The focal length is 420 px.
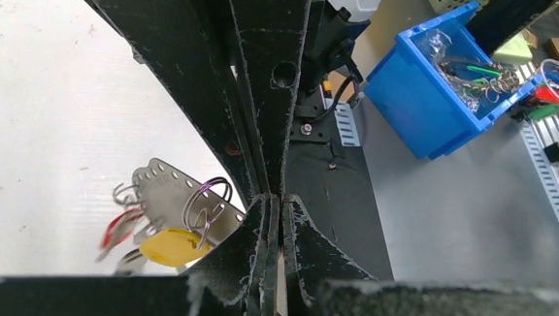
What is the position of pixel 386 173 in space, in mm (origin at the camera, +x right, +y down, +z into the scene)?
(140, 21, 548)

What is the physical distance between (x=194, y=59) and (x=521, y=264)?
60.1cm

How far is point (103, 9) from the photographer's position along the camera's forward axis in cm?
9.7

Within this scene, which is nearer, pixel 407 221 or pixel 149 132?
pixel 149 132

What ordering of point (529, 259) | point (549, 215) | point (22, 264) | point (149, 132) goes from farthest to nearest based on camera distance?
point (549, 215) → point (529, 259) → point (149, 132) → point (22, 264)

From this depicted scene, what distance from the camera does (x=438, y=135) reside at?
0.535 m

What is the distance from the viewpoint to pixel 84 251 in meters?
0.376

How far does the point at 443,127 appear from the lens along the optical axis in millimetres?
522

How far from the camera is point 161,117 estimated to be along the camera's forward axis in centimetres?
46.3

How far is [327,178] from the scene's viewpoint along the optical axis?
508 mm

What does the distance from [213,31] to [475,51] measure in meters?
0.649

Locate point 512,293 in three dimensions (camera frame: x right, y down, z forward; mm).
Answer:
(18, 11, 33)

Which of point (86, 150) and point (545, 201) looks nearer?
point (86, 150)

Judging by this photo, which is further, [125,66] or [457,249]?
[457,249]

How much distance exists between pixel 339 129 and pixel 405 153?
4.10 inches

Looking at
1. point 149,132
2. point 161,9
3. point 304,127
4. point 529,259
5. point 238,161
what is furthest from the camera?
point 529,259

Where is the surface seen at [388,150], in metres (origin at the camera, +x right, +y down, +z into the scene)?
(0.148, -0.010, 0.569)

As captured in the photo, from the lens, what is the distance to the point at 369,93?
590mm

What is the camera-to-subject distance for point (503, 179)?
0.635 meters

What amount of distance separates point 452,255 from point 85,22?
20.69 inches

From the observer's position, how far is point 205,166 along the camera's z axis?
45.8 centimetres

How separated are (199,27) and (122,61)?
0.409 metres

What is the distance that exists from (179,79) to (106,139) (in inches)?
13.39
